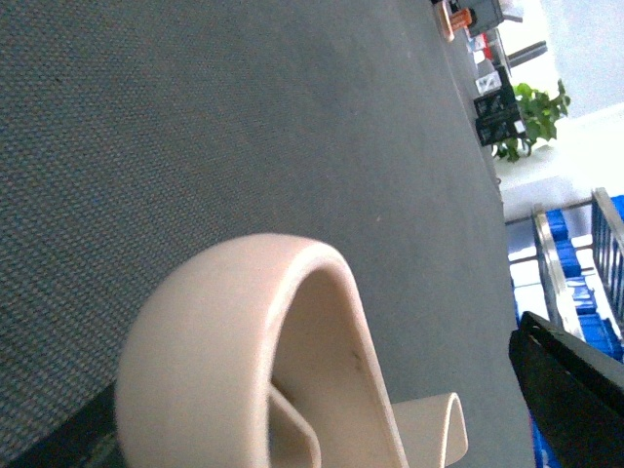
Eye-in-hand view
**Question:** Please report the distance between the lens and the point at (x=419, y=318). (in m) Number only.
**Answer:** 0.354

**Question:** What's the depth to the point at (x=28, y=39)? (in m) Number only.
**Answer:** 0.113

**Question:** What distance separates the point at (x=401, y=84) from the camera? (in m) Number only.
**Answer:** 0.508

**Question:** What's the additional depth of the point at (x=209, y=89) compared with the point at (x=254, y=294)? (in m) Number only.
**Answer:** 0.111

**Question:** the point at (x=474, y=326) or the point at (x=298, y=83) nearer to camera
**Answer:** point at (x=298, y=83)

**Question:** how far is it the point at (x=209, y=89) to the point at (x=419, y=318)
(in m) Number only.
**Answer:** 0.265

